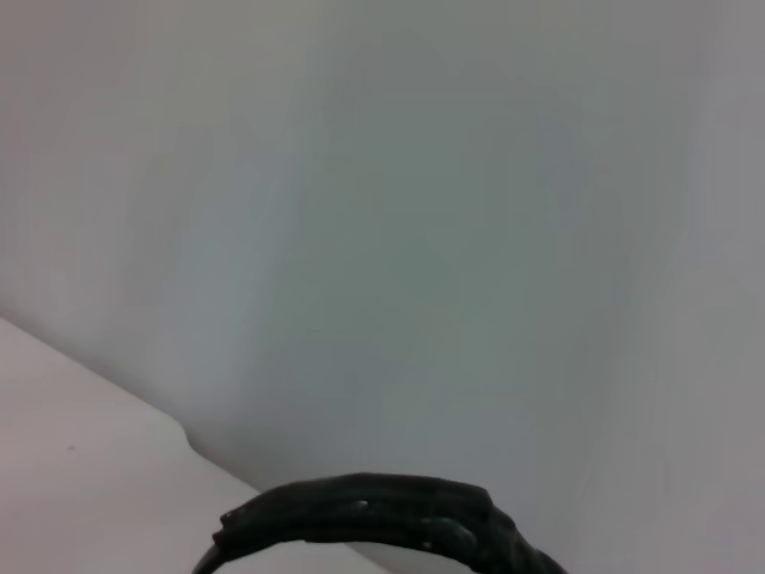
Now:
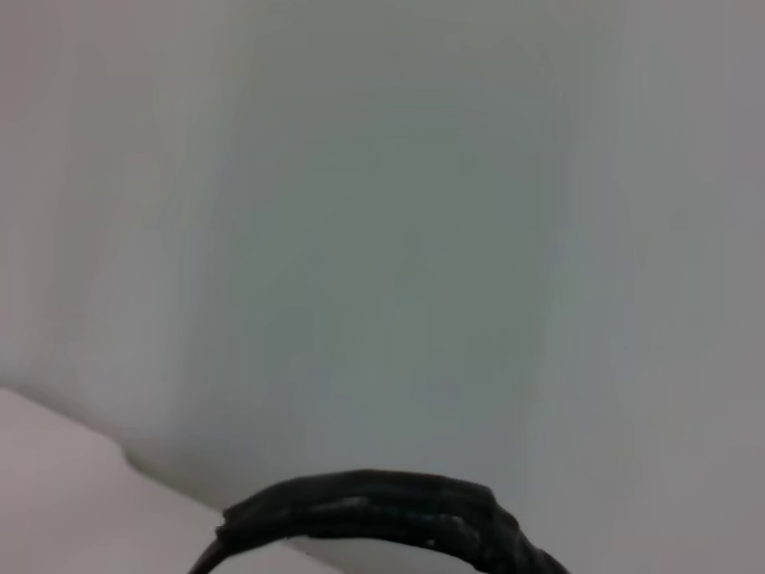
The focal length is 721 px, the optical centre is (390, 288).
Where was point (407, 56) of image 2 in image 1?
[507, 60]
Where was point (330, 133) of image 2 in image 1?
[420, 132]
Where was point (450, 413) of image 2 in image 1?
[521, 426]
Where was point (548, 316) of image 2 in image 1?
[635, 336]
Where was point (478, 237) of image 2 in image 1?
[567, 249]
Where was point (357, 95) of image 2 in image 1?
[452, 95]
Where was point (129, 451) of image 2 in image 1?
[191, 433]
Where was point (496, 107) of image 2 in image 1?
[598, 116]
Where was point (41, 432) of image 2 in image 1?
[108, 407]
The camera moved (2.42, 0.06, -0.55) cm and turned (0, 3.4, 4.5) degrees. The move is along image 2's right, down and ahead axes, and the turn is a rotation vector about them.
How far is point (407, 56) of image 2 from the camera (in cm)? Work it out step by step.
In image 1: (507, 60)
Lens distortion: small
Without the rotation = (507, 60) rotated by (0, -3.4, -4.5) degrees = (445, 55)
Disparity in x = 445 - 407 = 38 px
Pixels from centre = 445 - 390 = 55 px
Depth = (focal length × move right - pixels from centre × move ahead) / disparity = (721 × 2.42 - 55 × (-0.55)) / 38 = (1744.82 - (-30.25)) / 38 = 1775.07 / 38 = 46.7 cm
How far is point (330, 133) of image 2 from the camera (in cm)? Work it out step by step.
In image 1: (420, 132)
Lens distortion: small
Without the rotation = (420, 132) rotated by (0, -3.4, -4.5) degrees = (365, 132)
Disparity in x = 365 - 330 = 35 px
Pixels from centre = 365 - 390 = -25 px
Depth = (focal length × move right - pixels from centre × move ahead) / disparity = (721 × 2.42 - (-25) × (-0.55)) / 35 = (1744.82 - 13.75) / 35 = 1731.07 / 35 = 49.5 cm
